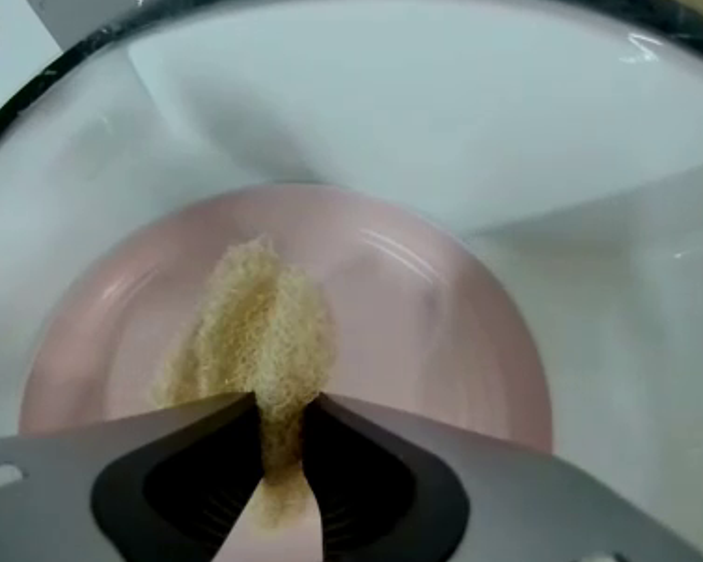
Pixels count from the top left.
Where along the depth axis is pixel [349, 124], counting from the camera? Give it in mm. No need to be exact. Tell me briefly.
142 millimeters.
what is distance of pixel [276, 68] to the camera
Give it in mm. No need to be exact. Tell me briefly.
That's 125 millimeters.
how far away is the plate at [450, 335] from pixel [349, 124]
Give it in mm. No need to be exact. Tell me briefly.
Somewhere around 126 millimeters.
Camera distance of pixel [416, 249]? Give it in mm. No need to be exact. Tell me briefly.
Roughly 170 millimeters.
Estimate the true distance between pixel [416, 249] and pixel [422, 15]. Give it in mm. No need to be exact. Tell me briefly.
About 119 millimeters apart.
Compute the depth of the plate at [450, 335] in camera coordinates. Give it in mm. No need to be exact. Tell me briefly.
Roughly 152 millimeters.
